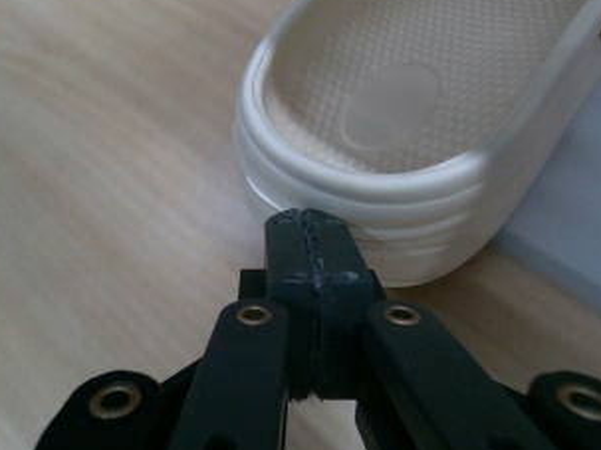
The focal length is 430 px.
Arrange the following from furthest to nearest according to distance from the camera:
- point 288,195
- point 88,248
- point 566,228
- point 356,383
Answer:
point 88,248, point 566,228, point 288,195, point 356,383

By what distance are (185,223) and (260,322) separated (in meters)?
0.108

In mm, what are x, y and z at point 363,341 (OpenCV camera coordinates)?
(11, 20, 74)

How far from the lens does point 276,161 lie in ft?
0.336

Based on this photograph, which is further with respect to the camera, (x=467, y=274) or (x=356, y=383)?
(x=467, y=274)

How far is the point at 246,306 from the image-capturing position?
2.91 inches

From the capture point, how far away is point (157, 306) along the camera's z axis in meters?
0.153

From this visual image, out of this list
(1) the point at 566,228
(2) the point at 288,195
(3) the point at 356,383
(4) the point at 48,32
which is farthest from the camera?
(4) the point at 48,32

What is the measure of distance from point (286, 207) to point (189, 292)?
62mm

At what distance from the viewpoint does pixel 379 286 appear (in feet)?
0.282

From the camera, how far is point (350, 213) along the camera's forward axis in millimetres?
101

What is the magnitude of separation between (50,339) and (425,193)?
0.458 ft

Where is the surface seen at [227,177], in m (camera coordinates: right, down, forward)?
(-0.031, -0.020, 0.178)

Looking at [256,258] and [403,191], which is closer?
[403,191]

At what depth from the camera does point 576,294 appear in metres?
0.142

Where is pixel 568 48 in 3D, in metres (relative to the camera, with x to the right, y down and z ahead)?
(0.058, -0.039, 0.098)

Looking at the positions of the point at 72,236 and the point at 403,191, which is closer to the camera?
the point at 403,191

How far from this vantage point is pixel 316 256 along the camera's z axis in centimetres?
8.6

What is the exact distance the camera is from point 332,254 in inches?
3.35

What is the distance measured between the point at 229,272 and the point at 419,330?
3.83 inches

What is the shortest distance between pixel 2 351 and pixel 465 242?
162 mm

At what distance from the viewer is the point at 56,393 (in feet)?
0.463

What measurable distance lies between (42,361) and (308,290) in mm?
121
